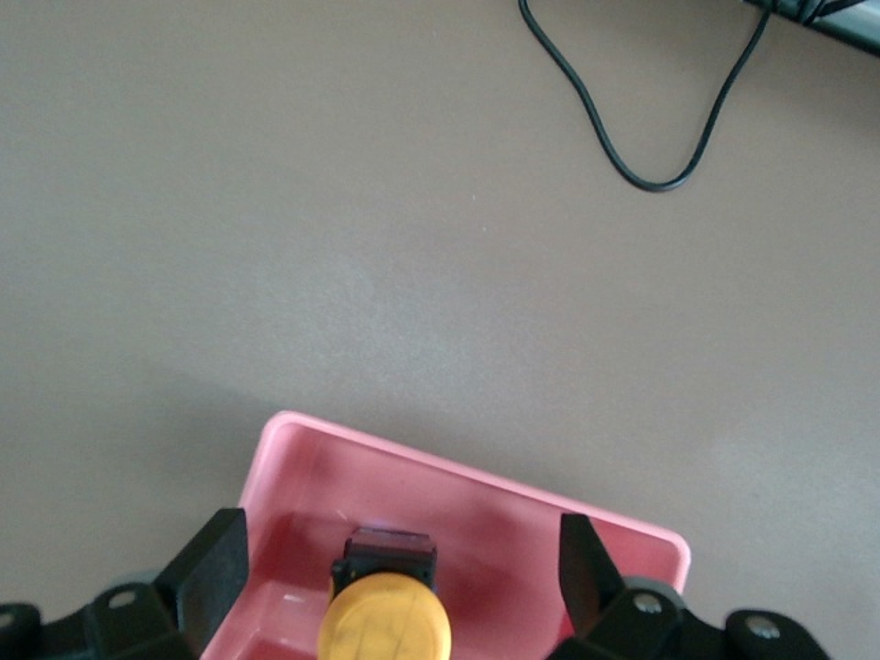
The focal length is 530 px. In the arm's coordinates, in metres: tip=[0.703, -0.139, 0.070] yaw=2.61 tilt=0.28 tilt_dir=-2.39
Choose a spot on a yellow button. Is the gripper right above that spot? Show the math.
Yellow button: at (382, 634)
Where the gripper would land: (405, 492)
Offset right in the image ≈ -0.008 m
Offset up in the image ≈ -0.028 m
Image right, in the arm's axes = (cos(yaw), sin(yaw)) = (cos(2.61), sin(2.61)) = (-0.862, 0.507)
Image up, in the arm's axes = (-sin(yaw), cos(yaw)) = (-0.507, -0.862)
Move = offset right × image right + offset up × image up = -0.008 × (-0.862, 0.507) + (-0.028) × (-0.507, -0.862) = (0.021, 0.020) m
Target = tip + move = (0.703, -0.139) + (0.021, 0.020) = (0.724, -0.119) m
Length of the move = √(0.021² + 0.020²) = 0.029 m
Lined up (within 0.02 m)? 0.029 ≥ 0.02, so no
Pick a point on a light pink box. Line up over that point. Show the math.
Light pink box: at (468, 502)
Where the gripper would land: (405, 492)
Offset right in the image ≈ 0.028 m
Offset up in the image ≈ -0.006 m
Image right, in the arm's axes = (cos(yaw), sin(yaw)) = (cos(2.61), sin(2.61)) = (-0.862, 0.507)
Image up, in the arm's axes = (-sin(yaw), cos(yaw)) = (-0.507, -0.862)
Move = offset right × image right + offset up × image up = 0.028 × (-0.862, 0.507) + (-0.006) × (-0.507, -0.862) = (-0.021, 0.019) m
Target = tip + move = (0.703, -0.139) + (-0.021, 0.019) = (0.682, -0.120) m
Length of the move = √((-0.021)² + 0.019²) = 0.028 m
Lined up to begin with (within 0.02 m)? 0.028 ≥ 0.02, so no
